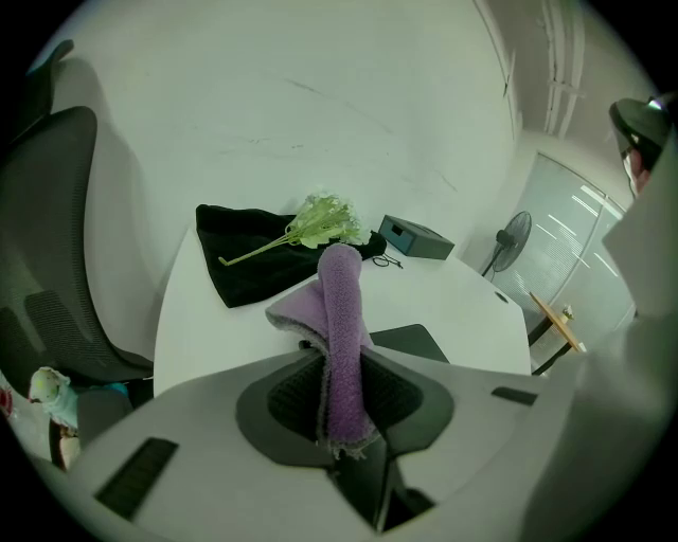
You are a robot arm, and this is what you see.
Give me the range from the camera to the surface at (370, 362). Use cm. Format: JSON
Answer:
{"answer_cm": 8.1}
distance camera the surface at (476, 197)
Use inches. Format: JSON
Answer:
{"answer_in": 40.0}
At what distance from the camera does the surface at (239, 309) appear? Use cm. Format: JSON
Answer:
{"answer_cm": 14.5}
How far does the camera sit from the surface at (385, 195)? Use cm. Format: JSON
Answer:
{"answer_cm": 50.5}
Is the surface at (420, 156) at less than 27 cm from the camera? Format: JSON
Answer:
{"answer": false}
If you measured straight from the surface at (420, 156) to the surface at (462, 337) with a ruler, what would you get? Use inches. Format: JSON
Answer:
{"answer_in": 23.8}
